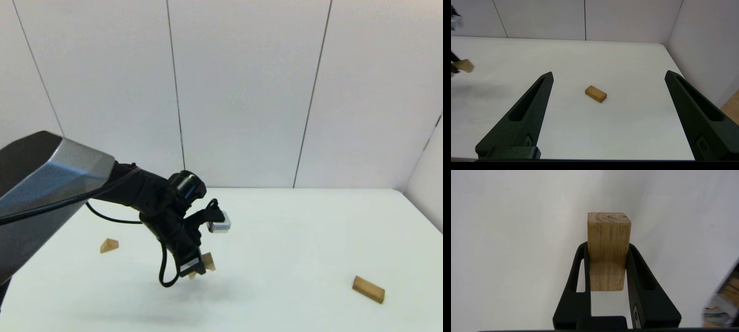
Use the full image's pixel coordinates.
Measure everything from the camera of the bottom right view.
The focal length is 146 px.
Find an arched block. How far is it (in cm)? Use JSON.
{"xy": [608, 248], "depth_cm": 10.3}
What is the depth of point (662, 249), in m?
0.198
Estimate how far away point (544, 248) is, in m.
0.192
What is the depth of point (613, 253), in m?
0.105
